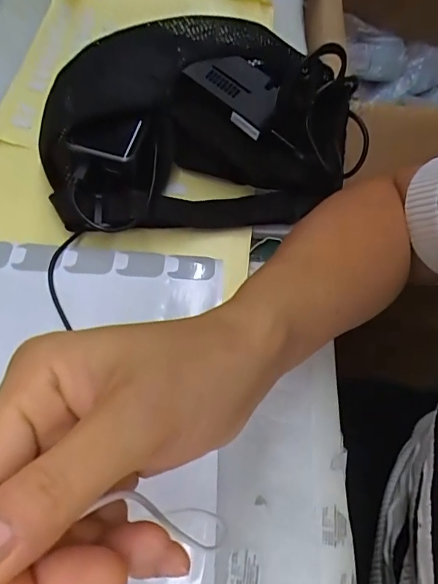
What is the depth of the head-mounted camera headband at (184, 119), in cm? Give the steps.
Opposite edges: (39, 140), (367, 130)
Actual span ≈ 26.3 cm
Span in the image = √((367 − 39)² + (140 − 130)²) = 328 px
Focal length ≈ 460 px
Depth = focal length × actual span / span in the image = 460 × 26.3 / 328 = 36.9 cm
